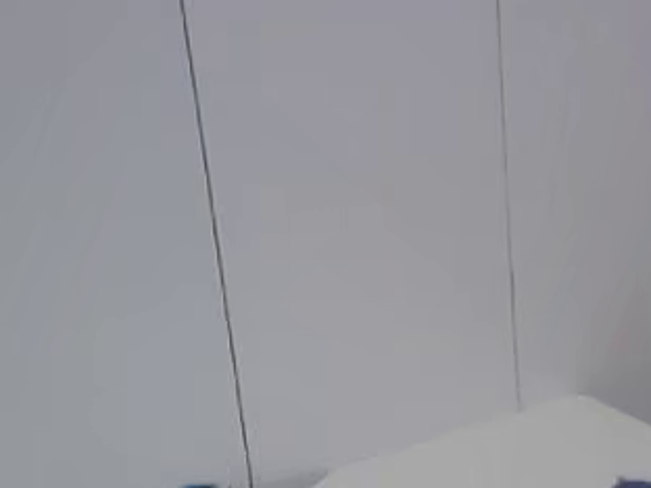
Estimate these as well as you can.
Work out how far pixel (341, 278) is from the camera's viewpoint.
Estimated at 126.2 cm.
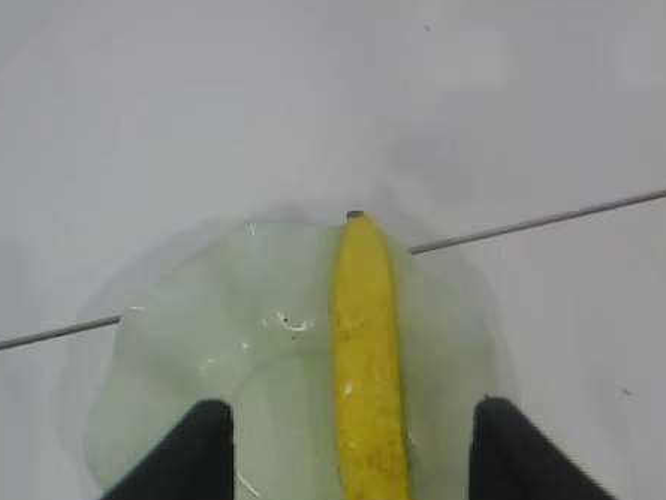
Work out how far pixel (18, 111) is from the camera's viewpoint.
Estimated at 51.0 cm.
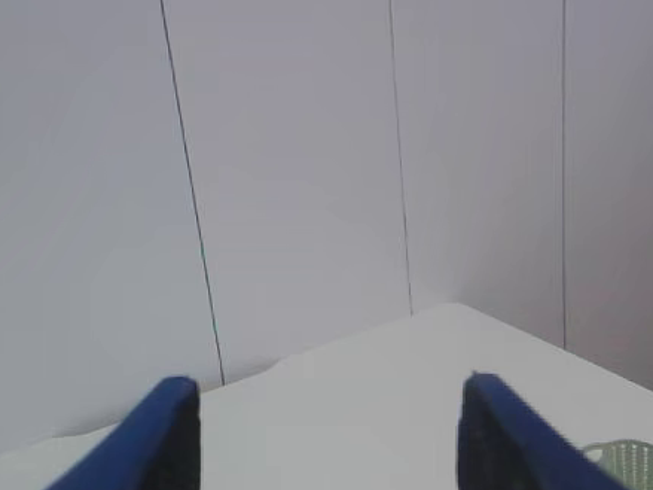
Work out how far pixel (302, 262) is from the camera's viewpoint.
Estimated at 129.6 cm.
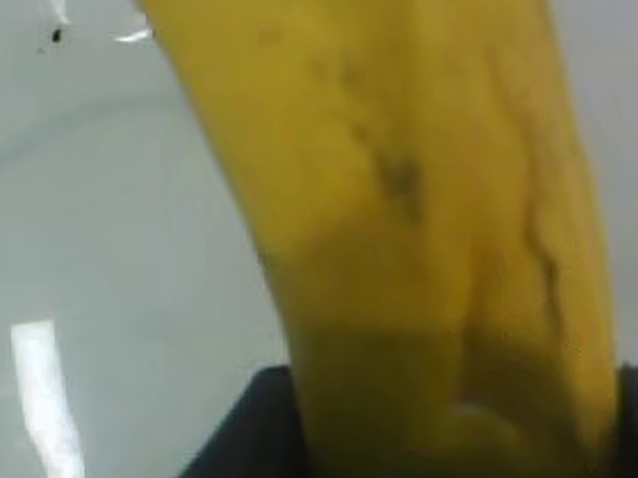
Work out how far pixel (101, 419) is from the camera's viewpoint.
Estimated at 19.8 cm.
